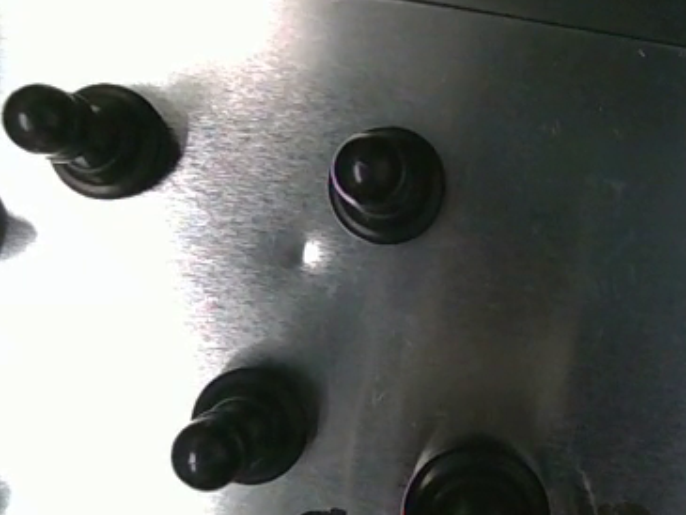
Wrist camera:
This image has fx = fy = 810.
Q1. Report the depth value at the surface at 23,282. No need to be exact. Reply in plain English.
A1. The z-distance from the camera to the surface at 23,282 is 121 mm.

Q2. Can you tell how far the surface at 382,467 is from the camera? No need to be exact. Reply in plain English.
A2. The surface at 382,467 sits 113 mm from the camera.

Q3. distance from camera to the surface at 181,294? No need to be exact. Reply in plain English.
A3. In camera coordinates, the surface at 181,294 has a depth of 118 mm.

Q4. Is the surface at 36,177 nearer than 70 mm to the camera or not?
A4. No

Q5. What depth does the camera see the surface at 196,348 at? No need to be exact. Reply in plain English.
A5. From the lens, the surface at 196,348 is about 117 mm away.

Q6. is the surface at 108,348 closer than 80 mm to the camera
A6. No

